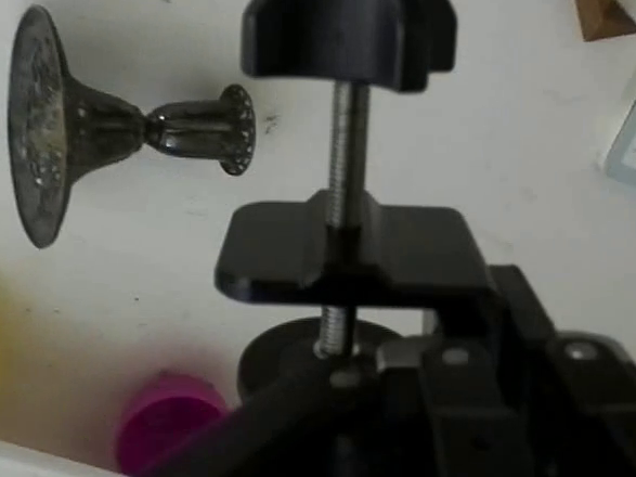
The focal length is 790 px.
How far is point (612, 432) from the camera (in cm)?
10.0
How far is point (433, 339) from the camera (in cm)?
13.7
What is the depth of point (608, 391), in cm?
11.6
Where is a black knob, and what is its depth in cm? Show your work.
Location: (351, 24)
Opposite edges: (244, 14), (455, 36)
Apparent span = √((455 − 244)² + (36 − 14)²) = 212 px
Actual span ≈ 3.7 cm
Depth = focal length × actual span / apparent span = 790 × 3.7 / 212 = 13.8 cm
